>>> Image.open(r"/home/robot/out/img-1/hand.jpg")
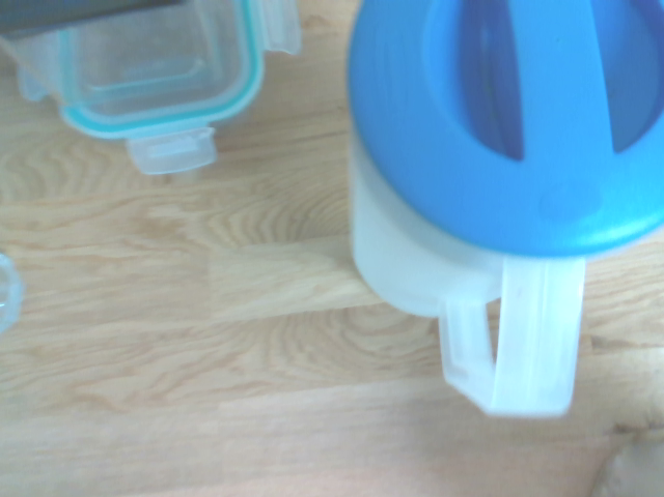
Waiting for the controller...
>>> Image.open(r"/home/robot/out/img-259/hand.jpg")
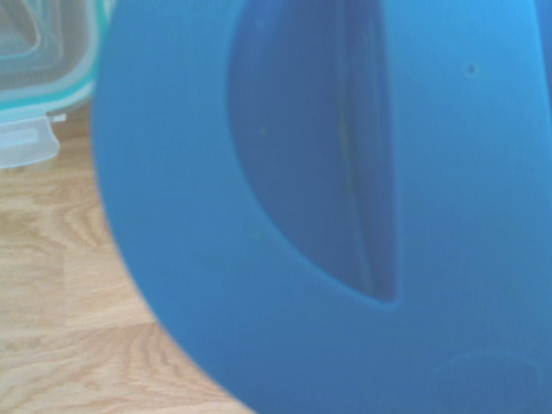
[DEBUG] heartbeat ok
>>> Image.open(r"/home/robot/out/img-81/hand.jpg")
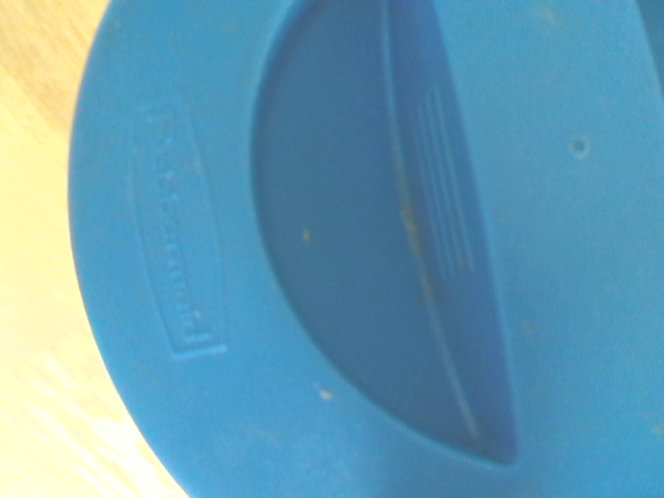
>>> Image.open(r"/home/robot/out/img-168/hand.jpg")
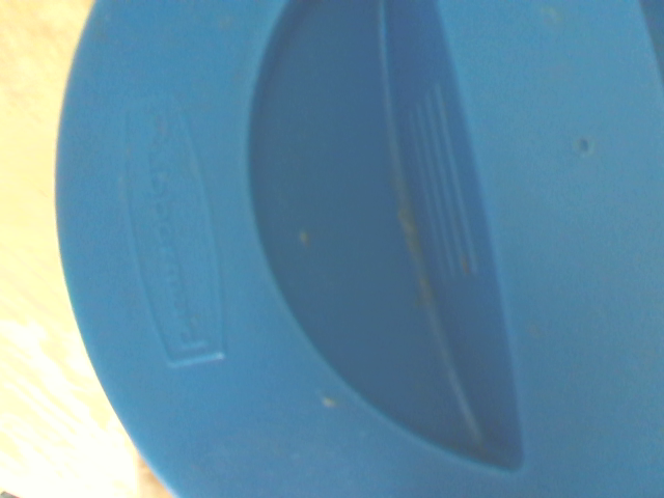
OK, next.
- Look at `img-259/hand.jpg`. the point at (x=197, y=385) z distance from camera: 0.317 m
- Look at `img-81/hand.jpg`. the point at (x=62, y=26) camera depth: 0.271 m
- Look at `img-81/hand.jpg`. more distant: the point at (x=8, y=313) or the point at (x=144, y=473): The point at (x=144, y=473)
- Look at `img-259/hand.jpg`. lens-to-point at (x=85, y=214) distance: 0.330 m
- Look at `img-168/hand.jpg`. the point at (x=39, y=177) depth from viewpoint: 0.327 m
